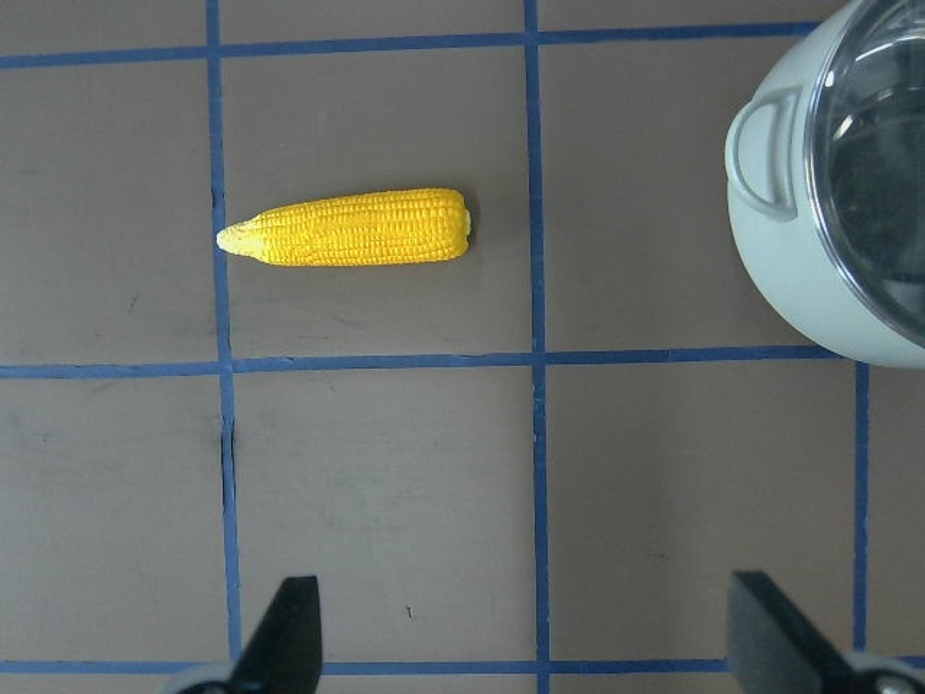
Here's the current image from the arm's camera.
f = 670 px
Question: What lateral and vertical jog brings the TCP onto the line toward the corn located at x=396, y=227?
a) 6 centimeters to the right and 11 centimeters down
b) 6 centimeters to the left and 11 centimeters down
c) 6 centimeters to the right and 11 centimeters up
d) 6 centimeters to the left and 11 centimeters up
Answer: d)

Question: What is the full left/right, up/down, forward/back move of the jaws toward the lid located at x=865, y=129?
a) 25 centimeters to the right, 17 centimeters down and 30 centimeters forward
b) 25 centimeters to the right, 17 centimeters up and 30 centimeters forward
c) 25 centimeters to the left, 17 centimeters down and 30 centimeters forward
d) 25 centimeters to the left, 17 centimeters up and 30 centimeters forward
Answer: b)

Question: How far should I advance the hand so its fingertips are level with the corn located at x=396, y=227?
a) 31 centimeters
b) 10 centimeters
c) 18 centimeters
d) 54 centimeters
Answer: a)

